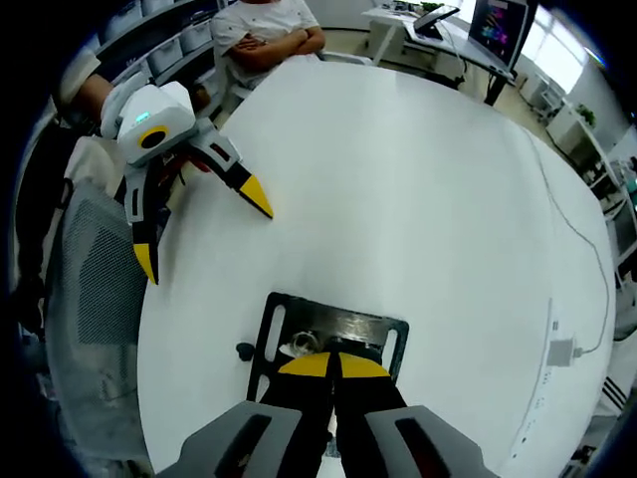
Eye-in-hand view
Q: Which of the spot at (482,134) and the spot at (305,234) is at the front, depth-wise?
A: the spot at (305,234)
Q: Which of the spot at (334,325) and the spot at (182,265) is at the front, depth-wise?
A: the spot at (334,325)
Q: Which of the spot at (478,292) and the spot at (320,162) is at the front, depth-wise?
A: the spot at (478,292)
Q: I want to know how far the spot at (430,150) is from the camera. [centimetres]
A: 25.0 cm
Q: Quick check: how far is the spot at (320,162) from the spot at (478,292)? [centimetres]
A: 24.2 cm
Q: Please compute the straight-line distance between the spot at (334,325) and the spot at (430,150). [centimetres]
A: 26.2 cm
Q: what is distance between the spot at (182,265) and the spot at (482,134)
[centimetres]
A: 51.8 cm
